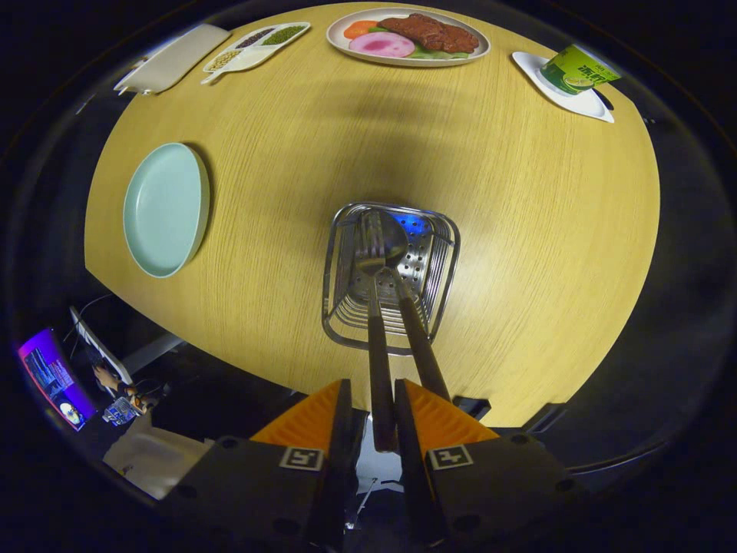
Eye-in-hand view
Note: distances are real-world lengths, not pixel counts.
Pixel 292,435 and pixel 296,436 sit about 2 millimetres from each other.
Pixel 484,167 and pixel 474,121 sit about 62 millimetres from each other.
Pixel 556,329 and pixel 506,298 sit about 91 millimetres from each other.
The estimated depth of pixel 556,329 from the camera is 232 millimetres.
